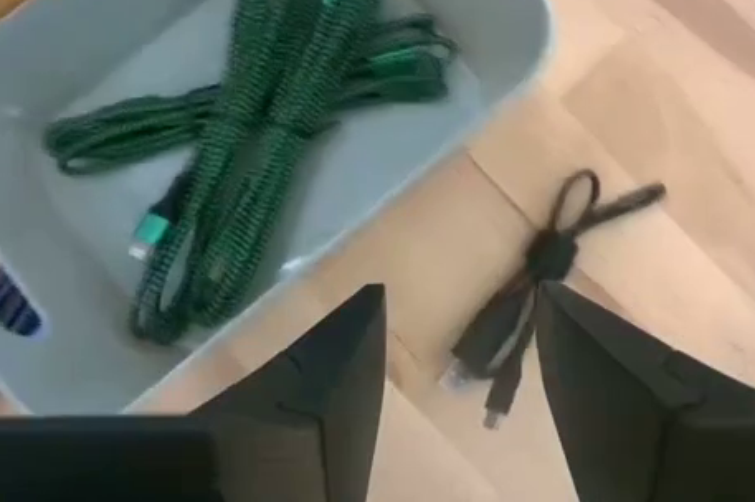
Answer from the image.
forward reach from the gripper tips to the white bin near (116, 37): 0.131 meters
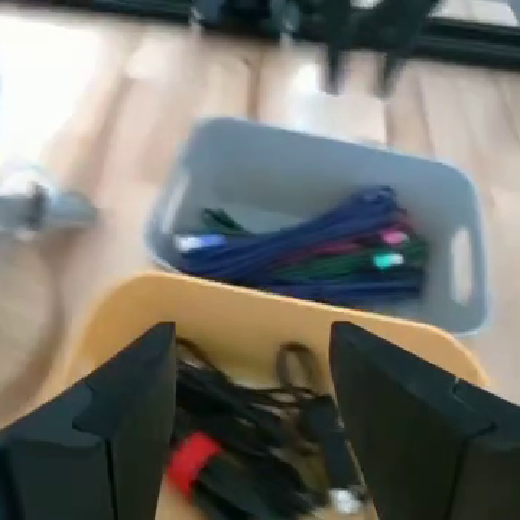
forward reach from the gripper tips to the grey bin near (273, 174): 0.263 meters
